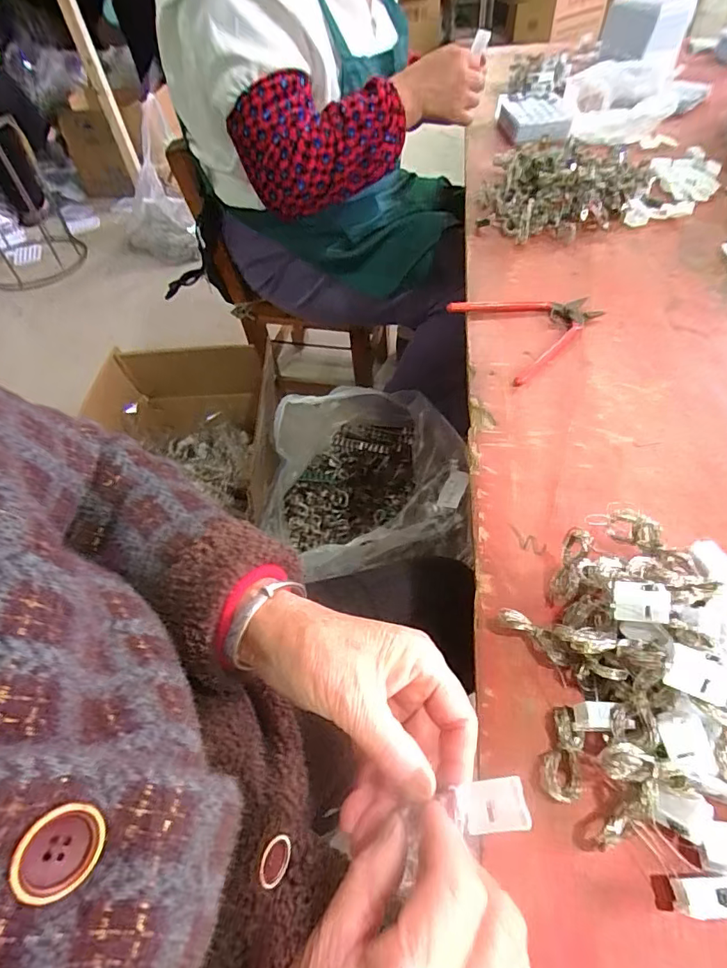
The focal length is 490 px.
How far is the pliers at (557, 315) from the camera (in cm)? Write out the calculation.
Opposite edges: (447, 311), (603, 312)
Physical span across the line of sight ≈ 15.6 cm
Span in pixels = √((603 − 447)² + (312 − 311)²) = 156 px
Depth = focal length × physical span / span in pixels = 490 × 15.6 / 156 = 49.0 cm
